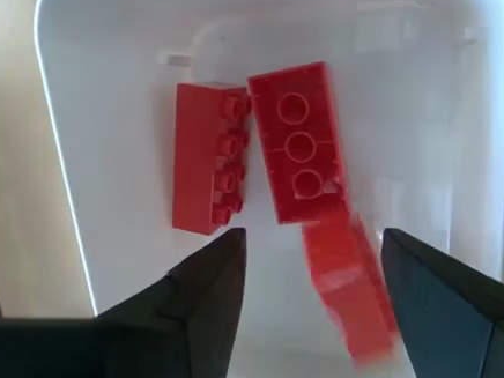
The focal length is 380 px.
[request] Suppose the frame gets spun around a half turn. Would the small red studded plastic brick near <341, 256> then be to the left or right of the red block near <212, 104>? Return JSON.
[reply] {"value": "left"}
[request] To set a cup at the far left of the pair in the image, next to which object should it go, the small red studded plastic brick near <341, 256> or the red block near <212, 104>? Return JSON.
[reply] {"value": "the red block"}
